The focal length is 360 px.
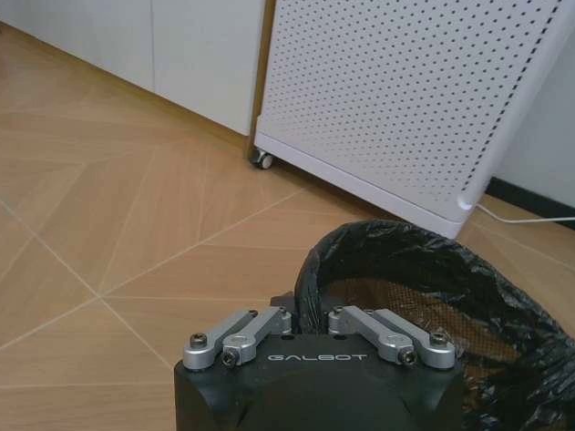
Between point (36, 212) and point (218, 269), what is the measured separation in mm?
377

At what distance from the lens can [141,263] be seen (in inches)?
24.26

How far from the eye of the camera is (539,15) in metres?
0.55

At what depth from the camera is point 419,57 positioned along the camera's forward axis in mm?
665

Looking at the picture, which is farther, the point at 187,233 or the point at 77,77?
the point at 77,77

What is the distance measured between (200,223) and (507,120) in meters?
0.60

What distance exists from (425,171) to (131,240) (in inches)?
23.17

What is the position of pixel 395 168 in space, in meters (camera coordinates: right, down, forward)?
(0.229, -0.100, 0.768)

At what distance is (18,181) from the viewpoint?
2.496 feet

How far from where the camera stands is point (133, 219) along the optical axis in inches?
28.28

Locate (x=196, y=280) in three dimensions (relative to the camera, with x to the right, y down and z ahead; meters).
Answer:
(-0.154, 0.110, 0.606)

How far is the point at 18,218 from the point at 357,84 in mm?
712

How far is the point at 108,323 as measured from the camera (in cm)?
50.8

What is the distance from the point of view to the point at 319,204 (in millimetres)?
896

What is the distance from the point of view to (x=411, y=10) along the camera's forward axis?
647mm

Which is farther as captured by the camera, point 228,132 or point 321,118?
point 228,132

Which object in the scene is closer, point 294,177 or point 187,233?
point 187,233
